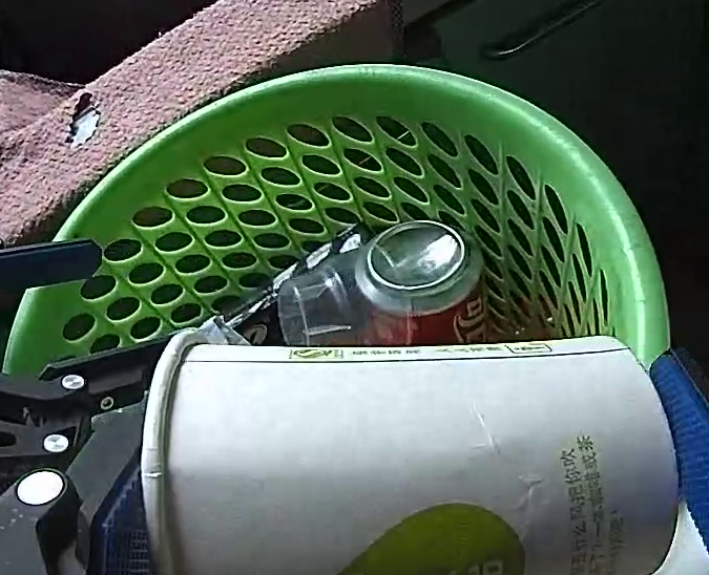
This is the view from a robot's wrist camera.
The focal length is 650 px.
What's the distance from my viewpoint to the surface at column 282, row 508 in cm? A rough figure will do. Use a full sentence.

The distance between the lens and the surface at column 282, row 508 is 8 cm.

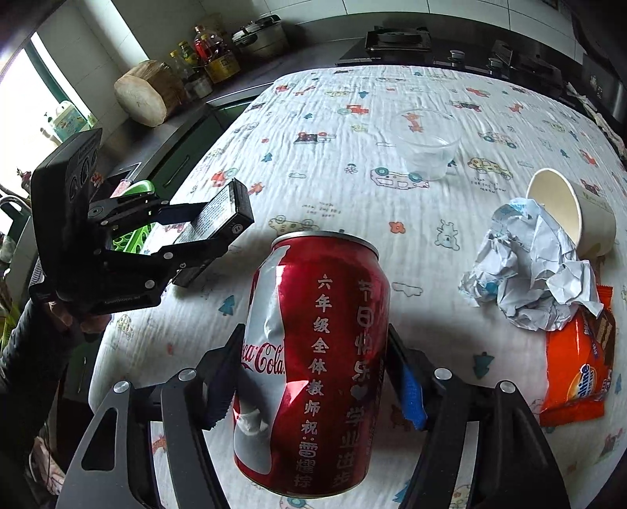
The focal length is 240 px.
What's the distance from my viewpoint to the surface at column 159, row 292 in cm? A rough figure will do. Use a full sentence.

The distance between the lens and the surface at column 159, row 292 is 13 cm.

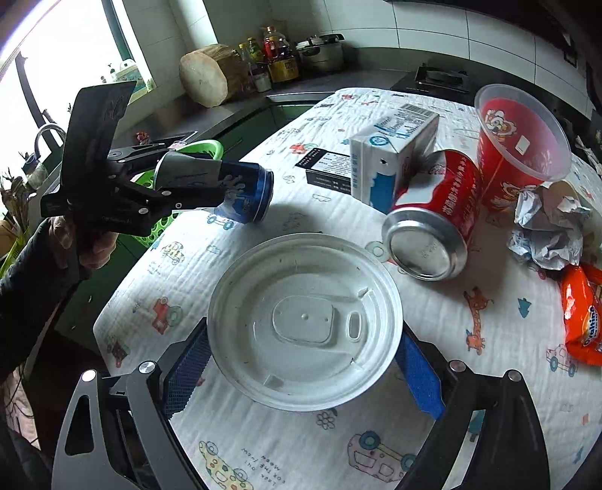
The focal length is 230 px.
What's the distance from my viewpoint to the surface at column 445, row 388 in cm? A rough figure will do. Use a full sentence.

The distance between the lens and the surface at column 445, row 388 is 6 cm.

